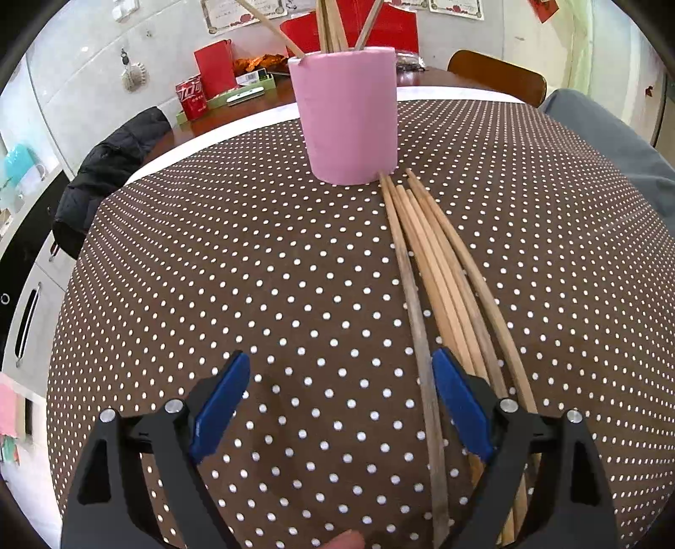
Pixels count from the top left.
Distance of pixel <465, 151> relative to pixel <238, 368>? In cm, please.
roughly 27.2 cm
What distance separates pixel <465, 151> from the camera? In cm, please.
22.2 cm from the camera.
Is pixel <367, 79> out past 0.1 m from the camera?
yes
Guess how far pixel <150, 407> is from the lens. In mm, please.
It's roughly 115 mm from the lens.
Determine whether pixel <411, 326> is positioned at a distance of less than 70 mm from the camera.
no
